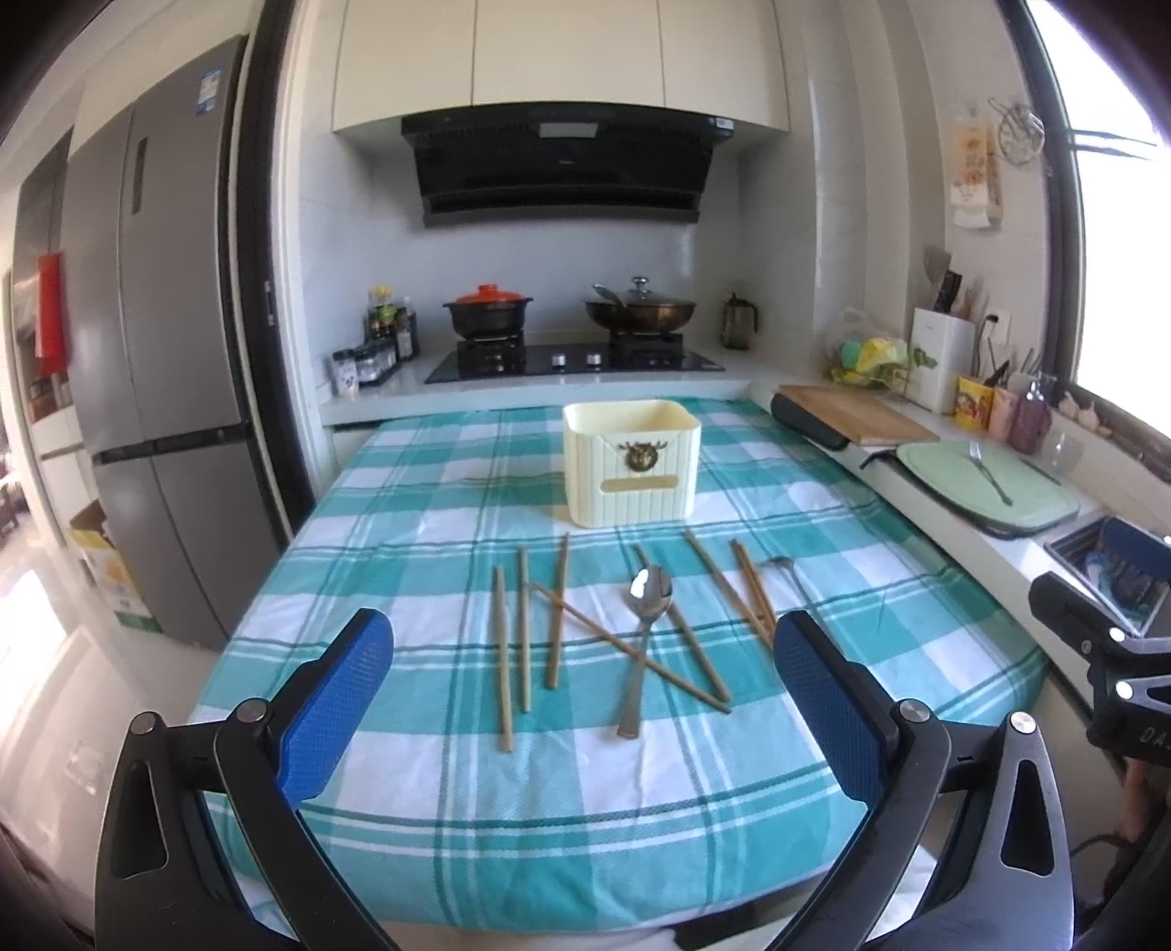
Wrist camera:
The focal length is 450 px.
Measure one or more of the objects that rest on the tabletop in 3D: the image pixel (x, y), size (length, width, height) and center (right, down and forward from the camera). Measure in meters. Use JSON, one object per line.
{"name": "silver spoon", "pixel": [651, 590], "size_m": [0.180, 0.037, 0.020], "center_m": [0.054, 0.144, 0.367]}

